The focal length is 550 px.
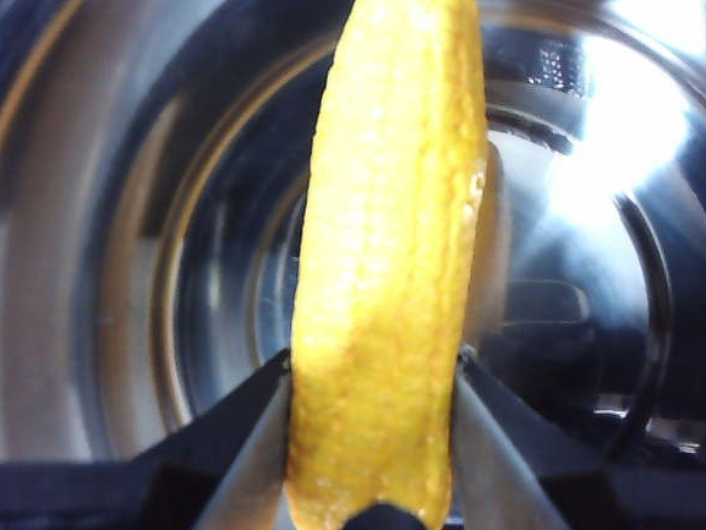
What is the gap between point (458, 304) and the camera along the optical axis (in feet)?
0.367

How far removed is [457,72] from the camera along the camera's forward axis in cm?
10.7

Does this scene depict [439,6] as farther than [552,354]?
No

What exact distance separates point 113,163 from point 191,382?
76 millimetres

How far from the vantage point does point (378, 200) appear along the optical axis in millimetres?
106

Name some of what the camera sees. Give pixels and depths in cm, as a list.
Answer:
- yellow corn (398, 209): 10.6 cm

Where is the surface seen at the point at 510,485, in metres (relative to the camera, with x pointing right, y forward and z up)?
(0.026, 0.092, -0.037)

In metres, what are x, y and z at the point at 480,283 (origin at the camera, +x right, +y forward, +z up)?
(0.041, 0.177, -0.006)

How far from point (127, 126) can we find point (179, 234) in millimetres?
38

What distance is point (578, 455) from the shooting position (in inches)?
3.33

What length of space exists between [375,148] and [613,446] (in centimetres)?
12.4

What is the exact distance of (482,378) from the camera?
0.375 ft

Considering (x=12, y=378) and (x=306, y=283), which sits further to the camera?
(x=12, y=378)

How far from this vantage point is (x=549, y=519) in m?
0.080

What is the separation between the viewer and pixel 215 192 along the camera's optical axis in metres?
0.183

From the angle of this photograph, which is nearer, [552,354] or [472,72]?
[472,72]

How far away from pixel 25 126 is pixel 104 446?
0.299ft

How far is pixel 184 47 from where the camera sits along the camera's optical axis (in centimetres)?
15.2
